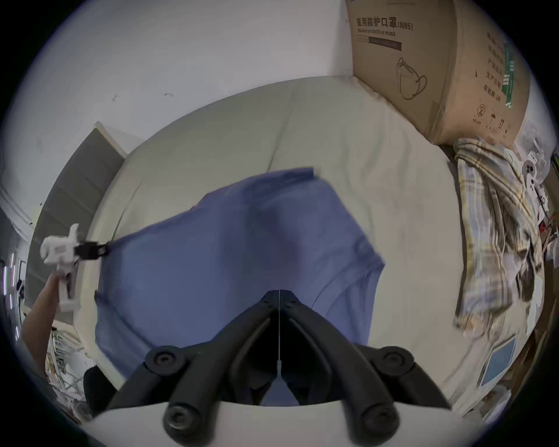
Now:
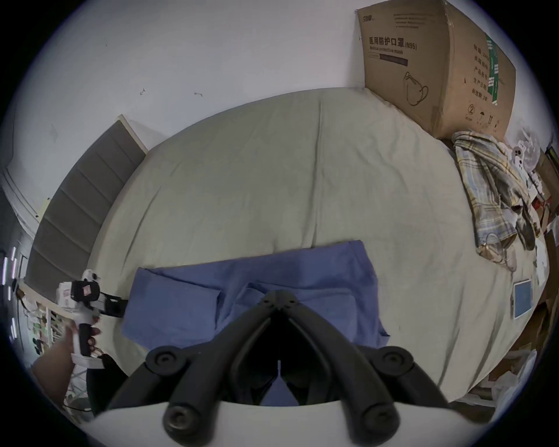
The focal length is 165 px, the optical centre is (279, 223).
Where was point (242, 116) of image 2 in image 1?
[209, 118]
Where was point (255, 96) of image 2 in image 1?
[229, 92]
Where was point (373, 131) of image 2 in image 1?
[348, 136]
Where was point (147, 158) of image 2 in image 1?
[125, 163]
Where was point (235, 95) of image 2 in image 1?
[207, 92]
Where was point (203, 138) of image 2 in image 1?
[168, 147]
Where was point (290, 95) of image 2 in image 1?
[264, 89]
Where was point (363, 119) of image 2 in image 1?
[339, 119]
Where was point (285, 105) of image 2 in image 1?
[254, 103]
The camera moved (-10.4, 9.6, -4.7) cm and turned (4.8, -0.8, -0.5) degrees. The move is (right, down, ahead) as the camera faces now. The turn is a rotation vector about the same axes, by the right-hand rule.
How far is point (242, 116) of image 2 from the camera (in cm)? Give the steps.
In image 1: (209, 118)
Lens distortion: too large to triangulate
Depth: about 61.0 cm
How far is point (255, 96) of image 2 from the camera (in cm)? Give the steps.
In image 1: (229, 92)
Lens distortion: too large to triangulate
Depth: about 72.4 cm
